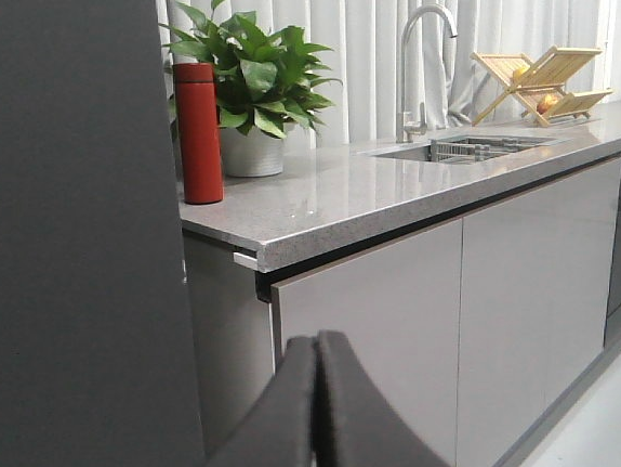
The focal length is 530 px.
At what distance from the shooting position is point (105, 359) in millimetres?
522

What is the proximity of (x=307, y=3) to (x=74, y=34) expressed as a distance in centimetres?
124.5

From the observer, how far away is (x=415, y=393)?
1038 mm

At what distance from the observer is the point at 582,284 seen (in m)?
1.687

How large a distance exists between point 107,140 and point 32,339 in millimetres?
188

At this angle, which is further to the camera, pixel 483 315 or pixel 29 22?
pixel 483 315

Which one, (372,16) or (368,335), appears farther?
(372,16)

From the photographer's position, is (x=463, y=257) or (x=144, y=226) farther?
(x=463, y=257)

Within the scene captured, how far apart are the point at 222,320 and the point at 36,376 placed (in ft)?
1.238

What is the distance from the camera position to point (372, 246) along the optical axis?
0.887 m

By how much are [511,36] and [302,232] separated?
2.047 metres

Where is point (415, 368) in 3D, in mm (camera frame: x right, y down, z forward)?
(203, 259, 1022)

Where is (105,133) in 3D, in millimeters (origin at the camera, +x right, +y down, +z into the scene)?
(-190, -93, 496)

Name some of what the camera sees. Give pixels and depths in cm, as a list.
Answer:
- wooden rack [536,77]: 215.2 cm
- potted plant [254,94]: 106.0 cm
- red bottle [197,131]: 91.0 cm

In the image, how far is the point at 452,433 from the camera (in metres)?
1.189

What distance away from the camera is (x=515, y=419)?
1.460m

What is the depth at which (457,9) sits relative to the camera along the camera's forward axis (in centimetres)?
210.7

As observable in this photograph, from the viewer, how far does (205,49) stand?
1127 millimetres
